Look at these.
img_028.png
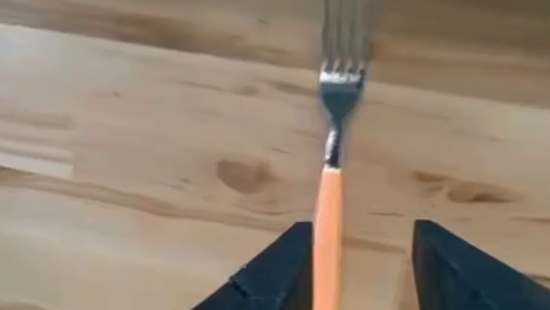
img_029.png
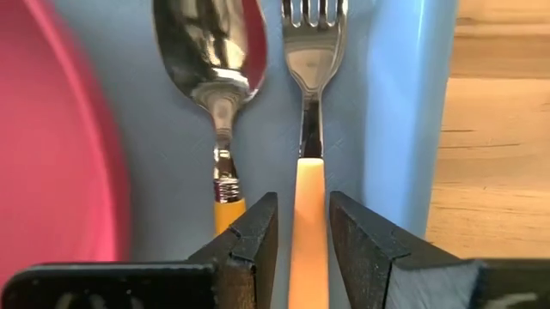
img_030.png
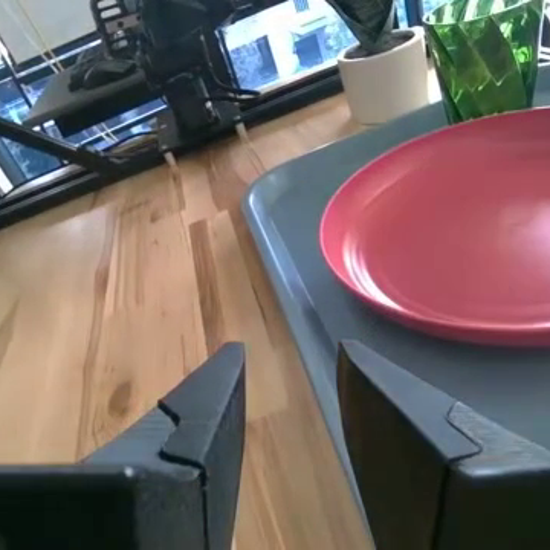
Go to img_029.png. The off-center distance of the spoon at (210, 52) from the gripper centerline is 3.5 cm left.
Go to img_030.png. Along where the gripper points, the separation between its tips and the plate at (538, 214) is 23.0 cm.
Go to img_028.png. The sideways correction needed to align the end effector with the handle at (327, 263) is 0.8 cm left.
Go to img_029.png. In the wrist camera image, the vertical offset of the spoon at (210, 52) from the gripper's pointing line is 5.5 cm up.
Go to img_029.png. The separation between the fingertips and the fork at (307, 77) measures 4.7 cm.
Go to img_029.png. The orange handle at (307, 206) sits 10.8 cm from the camera.
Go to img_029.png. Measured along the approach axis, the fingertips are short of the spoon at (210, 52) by 1.2 cm.
